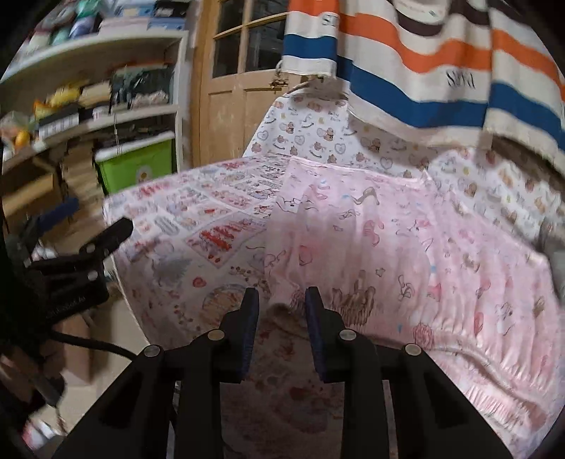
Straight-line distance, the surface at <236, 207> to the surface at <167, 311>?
0.142 metres.

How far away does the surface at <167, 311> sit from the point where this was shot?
0.117 metres.

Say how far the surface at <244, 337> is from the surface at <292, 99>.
0.631 metres.

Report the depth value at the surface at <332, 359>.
0.066 metres.

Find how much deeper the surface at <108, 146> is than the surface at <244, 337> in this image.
0.606 metres.

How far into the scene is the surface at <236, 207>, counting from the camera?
0.233 metres.

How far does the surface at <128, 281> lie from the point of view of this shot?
0.133 metres.

